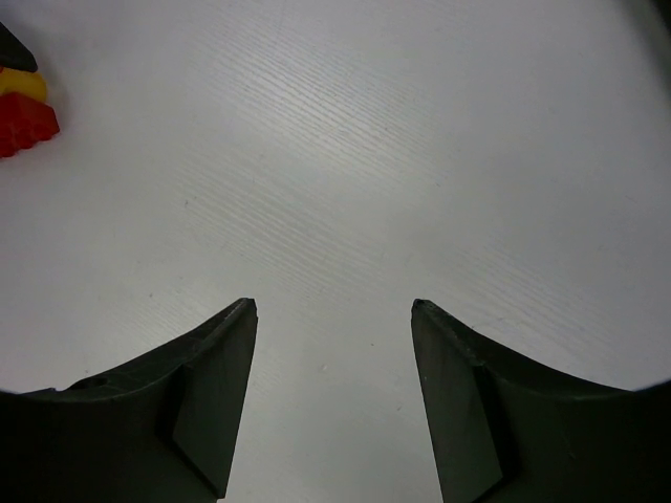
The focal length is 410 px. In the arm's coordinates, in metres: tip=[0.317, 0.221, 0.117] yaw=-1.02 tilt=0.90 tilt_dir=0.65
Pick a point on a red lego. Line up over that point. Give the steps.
Red lego: at (28, 123)
Going straight down, the gripper lands at: (357, 290)
Offset right in the picture ≈ -0.219 m
Offset up in the picture ≈ 0.112 m
Picture right, in the arm's axes = (cos(yaw), sin(yaw)) = (cos(-1.02), sin(-1.02)) = (0.523, -0.852)
Picture up, in the arm's axes = (-sin(yaw), cos(yaw)) = (0.852, 0.523)
Move = offset right × picture right + offset up × picture up = -0.219 × (0.523, -0.852) + 0.112 × (0.852, 0.523) = (-0.019, 0.245) m
Target = tip + move = (0.317, 0.221) + (-0.019, 0.245) = (0.298, 0.466) m
Length of the move = √((-0.019)² + 0.245²) = 0.246 m
Already lined up (within 0.02 m)? 0.246 ≥ 0.02, so no
